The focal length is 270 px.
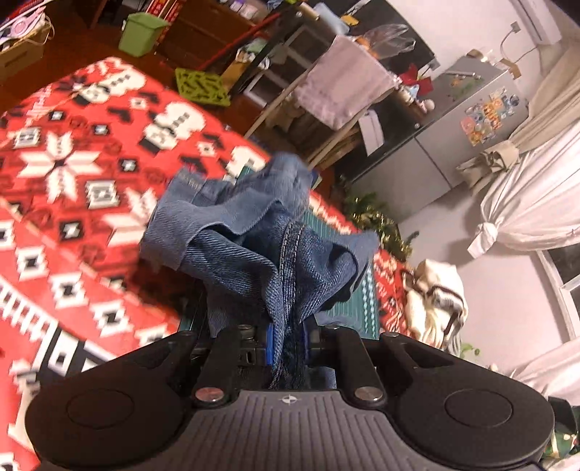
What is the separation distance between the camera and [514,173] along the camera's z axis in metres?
1.153

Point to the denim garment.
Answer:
(254,238)

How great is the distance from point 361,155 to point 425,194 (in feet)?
1.674

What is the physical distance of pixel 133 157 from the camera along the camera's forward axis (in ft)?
0.851

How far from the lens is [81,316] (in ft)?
0.524

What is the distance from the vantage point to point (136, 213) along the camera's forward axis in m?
0.236

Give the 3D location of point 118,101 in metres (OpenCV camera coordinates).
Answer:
(-0.239, -0.209, 0.274)

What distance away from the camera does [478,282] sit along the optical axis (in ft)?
4.064

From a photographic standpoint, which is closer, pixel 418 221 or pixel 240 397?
pixel 240 397

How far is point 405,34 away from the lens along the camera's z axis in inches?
43.97

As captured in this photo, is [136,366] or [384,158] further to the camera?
[384,158]

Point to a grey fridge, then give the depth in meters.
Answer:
[468, 119], 1.187 meters

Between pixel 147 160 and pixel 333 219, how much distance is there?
0.335 meters

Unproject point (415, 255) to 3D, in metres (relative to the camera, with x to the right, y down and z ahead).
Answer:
(0.871, 0.018, 1.737)

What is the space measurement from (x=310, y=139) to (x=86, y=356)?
1.632 m

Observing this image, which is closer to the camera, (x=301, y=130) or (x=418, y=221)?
(x=301, y=130)

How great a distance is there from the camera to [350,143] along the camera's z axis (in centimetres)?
157.7

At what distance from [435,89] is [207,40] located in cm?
149.7

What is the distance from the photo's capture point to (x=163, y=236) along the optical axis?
0.524 ft
